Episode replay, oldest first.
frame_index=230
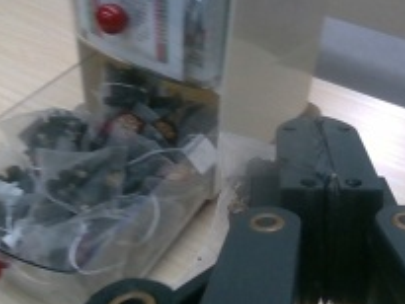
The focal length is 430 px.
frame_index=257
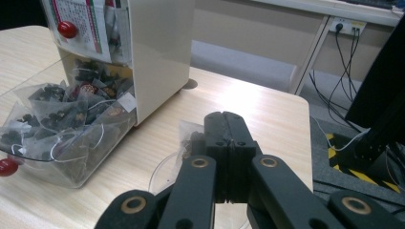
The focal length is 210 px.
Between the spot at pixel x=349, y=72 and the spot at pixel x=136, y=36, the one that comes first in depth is the spot at pixel x=136, y=36.
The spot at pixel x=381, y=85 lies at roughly 110 cm from the camera.
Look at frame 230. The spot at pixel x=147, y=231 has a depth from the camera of 25 cm.
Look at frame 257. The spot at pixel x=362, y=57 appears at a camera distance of 130 cm.
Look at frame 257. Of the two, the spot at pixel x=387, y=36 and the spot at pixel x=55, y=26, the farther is the spot at pixel x=387, y=36.
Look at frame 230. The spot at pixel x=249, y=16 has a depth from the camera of 24 cm.
